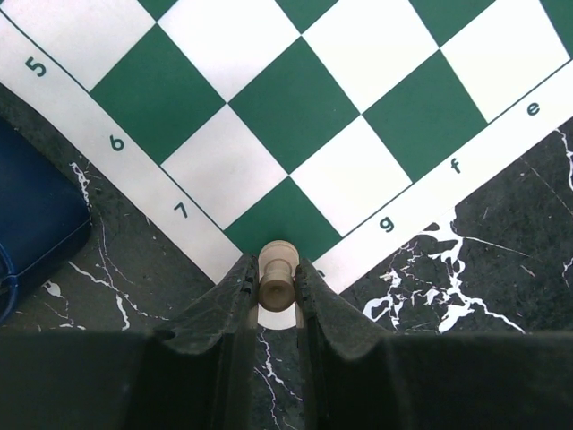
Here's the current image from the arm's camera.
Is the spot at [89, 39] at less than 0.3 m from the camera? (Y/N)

Y.

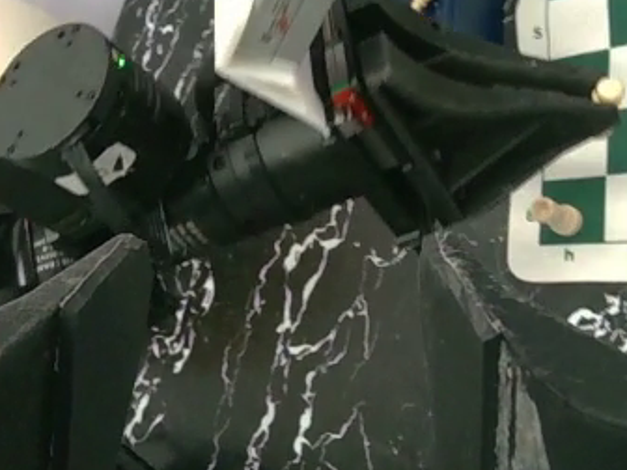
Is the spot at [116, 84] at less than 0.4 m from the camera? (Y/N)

Y.

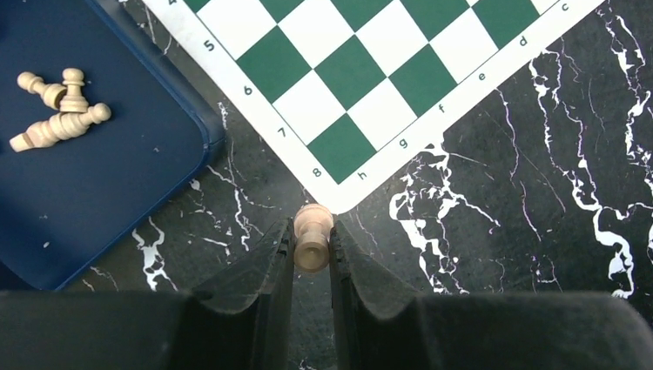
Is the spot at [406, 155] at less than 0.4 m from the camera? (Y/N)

Y.

